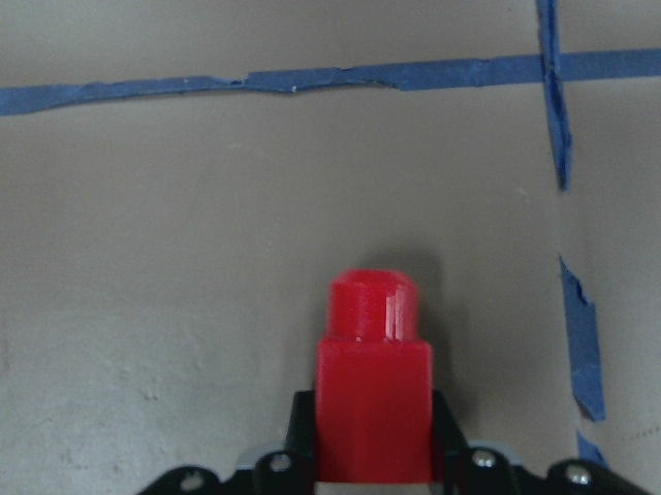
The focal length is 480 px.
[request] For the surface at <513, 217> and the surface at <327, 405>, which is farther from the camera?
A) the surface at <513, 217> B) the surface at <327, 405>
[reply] A)
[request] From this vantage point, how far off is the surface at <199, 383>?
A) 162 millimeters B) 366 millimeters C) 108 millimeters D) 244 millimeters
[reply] A)
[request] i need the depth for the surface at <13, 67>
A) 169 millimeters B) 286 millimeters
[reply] A)
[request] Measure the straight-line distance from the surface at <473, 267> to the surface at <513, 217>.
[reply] 22 millimeters
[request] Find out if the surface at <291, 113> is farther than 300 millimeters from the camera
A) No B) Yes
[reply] A)
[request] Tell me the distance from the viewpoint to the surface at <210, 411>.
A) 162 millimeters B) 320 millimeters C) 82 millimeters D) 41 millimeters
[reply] A)
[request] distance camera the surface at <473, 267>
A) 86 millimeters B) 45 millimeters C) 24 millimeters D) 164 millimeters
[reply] D)
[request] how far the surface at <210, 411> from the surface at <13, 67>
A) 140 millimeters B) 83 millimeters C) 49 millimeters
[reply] A)
